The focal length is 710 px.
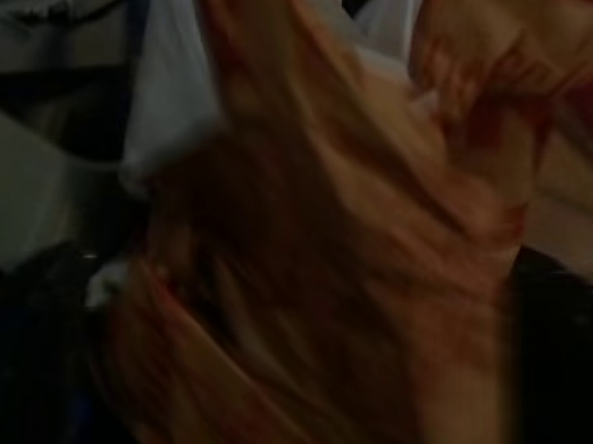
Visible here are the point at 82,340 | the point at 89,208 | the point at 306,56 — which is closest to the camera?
the point at 306,56

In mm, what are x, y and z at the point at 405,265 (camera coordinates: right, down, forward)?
(11, 4, 79)

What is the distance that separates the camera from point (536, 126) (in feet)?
0.297

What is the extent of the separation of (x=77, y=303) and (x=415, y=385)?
0.154ft

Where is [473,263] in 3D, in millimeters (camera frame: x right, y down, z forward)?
(19, 4, 83)

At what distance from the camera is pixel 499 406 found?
0.275 feet

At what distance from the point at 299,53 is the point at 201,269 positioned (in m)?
0.037

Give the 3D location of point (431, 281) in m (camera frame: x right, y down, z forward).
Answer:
(0.014, 0.006, 0.080)

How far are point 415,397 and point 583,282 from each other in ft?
0.085

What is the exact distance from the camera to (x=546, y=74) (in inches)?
3.40

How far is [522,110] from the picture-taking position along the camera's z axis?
89mm

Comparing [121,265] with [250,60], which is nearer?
[250,60]

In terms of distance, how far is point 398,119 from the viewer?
0.078 m

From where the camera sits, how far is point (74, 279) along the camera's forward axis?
0.097 metres

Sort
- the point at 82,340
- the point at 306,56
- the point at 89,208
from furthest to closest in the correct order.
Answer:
1. the point at 89,208
2. the point at 82,340
3. the point at 306,56

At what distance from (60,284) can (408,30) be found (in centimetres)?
5.4

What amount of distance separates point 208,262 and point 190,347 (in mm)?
12

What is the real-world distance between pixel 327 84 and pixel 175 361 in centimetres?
4.5

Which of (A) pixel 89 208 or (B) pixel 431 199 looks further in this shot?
(A) pixel 89 208

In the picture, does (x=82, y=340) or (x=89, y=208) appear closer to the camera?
(x=82, y=340)

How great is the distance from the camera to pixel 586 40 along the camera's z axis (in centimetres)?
9.0

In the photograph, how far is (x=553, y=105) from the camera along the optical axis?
0.092 metres

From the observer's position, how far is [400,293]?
80mm
